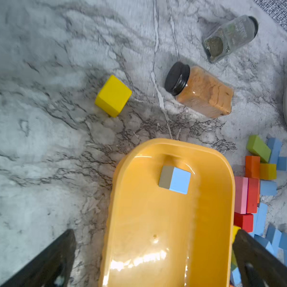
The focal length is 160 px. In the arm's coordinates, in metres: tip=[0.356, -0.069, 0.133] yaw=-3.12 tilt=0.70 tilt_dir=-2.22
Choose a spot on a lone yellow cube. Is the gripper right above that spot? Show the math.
Lone yellow cube: pixel (113, 96)
Spot straight below the gripper: (106, 194)
Error right in the image ≈ -0.001 m
Error up in the image ≈ 0.108 m
Image right, in the arm's axes = (cos(yaw), sin(yaw)) = (cos(-3.12), sin(-3.12)) = (-1.000, -0.022)
Image up, in the arm's axes = (-sin(yaw), cos(yaw)) = (0.022, -1.000)
Move = error right × image right + error up × image up = -0.001 × (-1.000, -0.022) + 0.108 × (0.022, -1.000) = (0.003, -0.108) m
Target = tip + move = (0.356, -0.069) + (0.003, -0.108) = (0.359, -0.177) m
Length of the move = √(0.003² + (-0.108)²) = 0.108 m
Lined up (within 0.02 m)? 0.108 ≥ 0.02, so no
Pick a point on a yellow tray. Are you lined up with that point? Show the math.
Yellow tray: pixel (165, 224)
Spot straight below the gripper: (106, 194)
Error right in the image ≈ 0.083 m
Error up in the image ≈ -0.047 m
Image right, in the arm's axes = (cos(yaw), sin(yaw)) = (cos(-3.12), sin(-3.12)) = (-1.000, -0.022)
Image up, in the arm's axes = (-sin(yaw), cos(yaw)) = (0.022, -1.000)
Move = error right × image right + error up × image up = 0.083 × (-1.000, -0.022) + (-0.047) × (0.022, -1.000) = (-0.084, 0.045) m
Target = tip + move = (0.356, -0.069) + (-0.084, 0.045) = (0.272, -0.024) m
Length of the move = √((-0.084)² + 0.045²) = 0.095 m
Lined up (within 0.02 m)? 0.095 ≥ 0.02, so no
